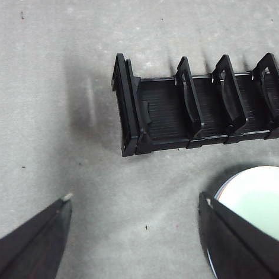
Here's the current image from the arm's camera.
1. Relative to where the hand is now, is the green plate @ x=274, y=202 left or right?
I'd say right.
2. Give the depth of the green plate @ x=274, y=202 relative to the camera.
It's about 40.4cm away.
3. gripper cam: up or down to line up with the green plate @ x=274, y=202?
Direction: down.
